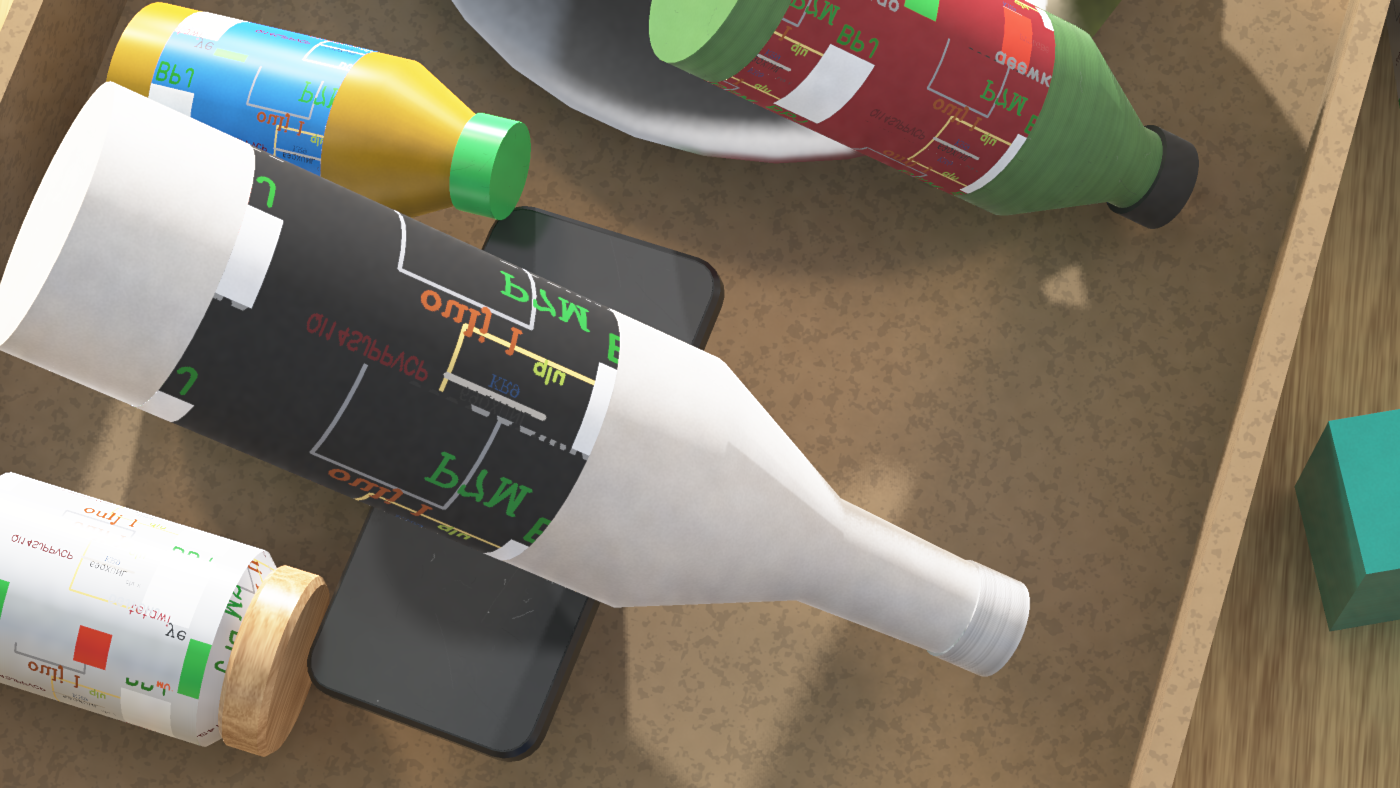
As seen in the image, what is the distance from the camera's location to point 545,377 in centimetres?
88.0

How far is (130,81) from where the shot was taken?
1003mm

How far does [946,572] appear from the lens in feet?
3.122

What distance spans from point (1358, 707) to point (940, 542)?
13.7cm

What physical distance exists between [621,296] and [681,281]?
19mm

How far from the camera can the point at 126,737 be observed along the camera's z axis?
1012mm

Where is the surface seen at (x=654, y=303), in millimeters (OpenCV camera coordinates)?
(-13, -27, 982)

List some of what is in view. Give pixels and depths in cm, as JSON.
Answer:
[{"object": "bottle", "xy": [943, 96], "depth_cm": 97.3}]

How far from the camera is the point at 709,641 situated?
1.019 metres

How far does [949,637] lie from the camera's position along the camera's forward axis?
0.954m

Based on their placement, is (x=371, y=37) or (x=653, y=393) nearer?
(x=653, y=393)

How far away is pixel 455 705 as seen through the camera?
958mm

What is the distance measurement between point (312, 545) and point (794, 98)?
8.22 inches

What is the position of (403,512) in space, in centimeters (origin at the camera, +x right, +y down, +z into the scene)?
(-8.0, 3.2, 89.5)

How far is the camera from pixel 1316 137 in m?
1.027

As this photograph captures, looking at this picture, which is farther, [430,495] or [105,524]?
[105,524]

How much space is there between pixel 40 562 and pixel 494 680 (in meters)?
0.137

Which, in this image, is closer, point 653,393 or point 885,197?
point 653,393
